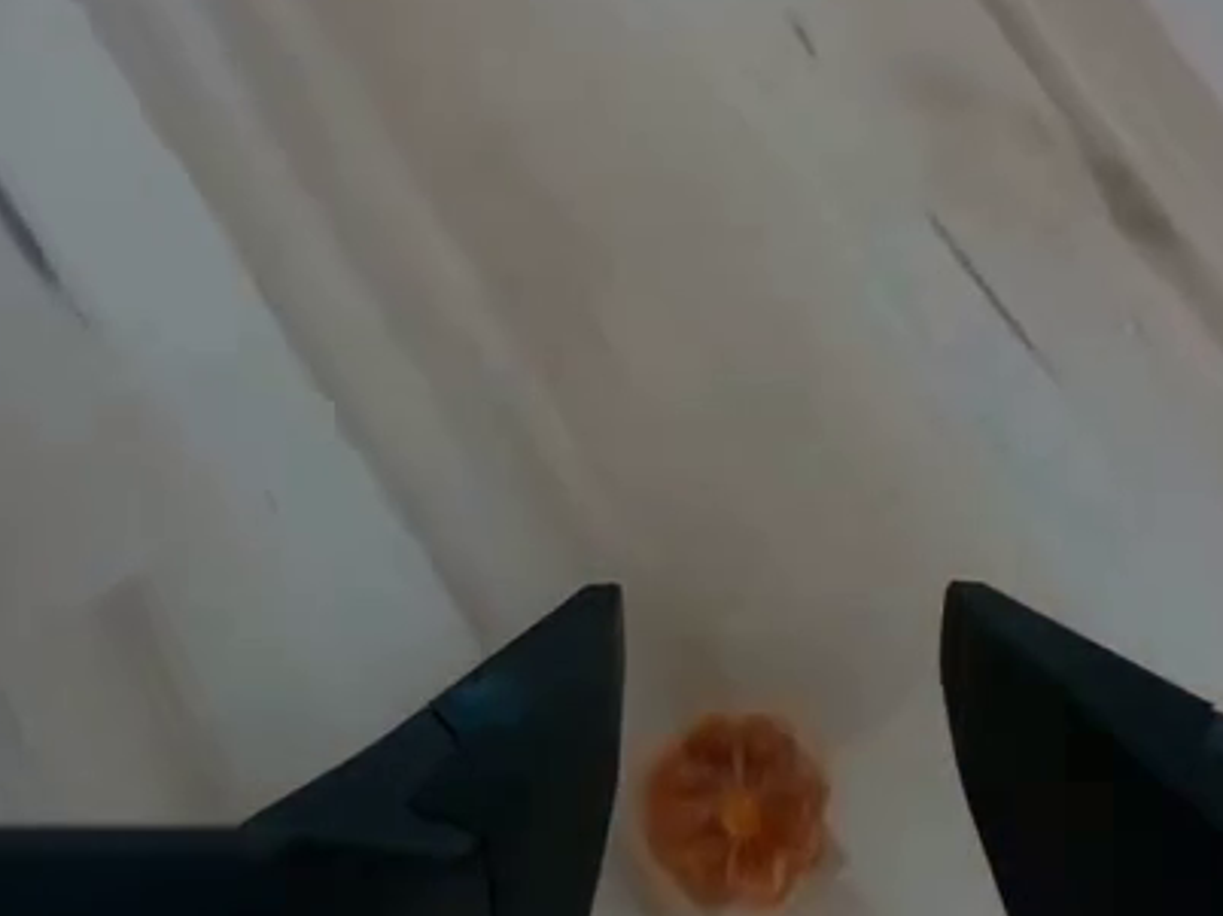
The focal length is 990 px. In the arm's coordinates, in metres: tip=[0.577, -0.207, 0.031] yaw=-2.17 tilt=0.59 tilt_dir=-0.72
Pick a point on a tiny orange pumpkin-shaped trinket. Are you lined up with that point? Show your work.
Tiny orange pumpkin-shaped trinket: at (740, 789)
Where the gripper would land: (747, 637)
Gap right in the image ≈ -0.001 m
Gap up in the image ≈ -0.019 m
Image right, in the arm's axes = (cos(yaw), sin(yaw)) = (cos(-2.17), sin(-2.17)) = (-0.564, -0.826)
Image up, in the arm's axes = (-sin(yaw), cos(yaw)) = (0.826, -0.564)
Move = gap right × image right + gap up × image up = -0.001 × (-0.564, -0.826) + (-0.019) × (0.826, -0.564) = (-0.015, 0.012) m
New position = tip + move = (0.577, -0.207) + (-0.015, 0.012) = (0.562, -0.195) m
Length of the move = √((-0.015)² + 0.012²) = 0.019 m
Lined up (within 0.02 m)? 0.019 < 0.02, so yes
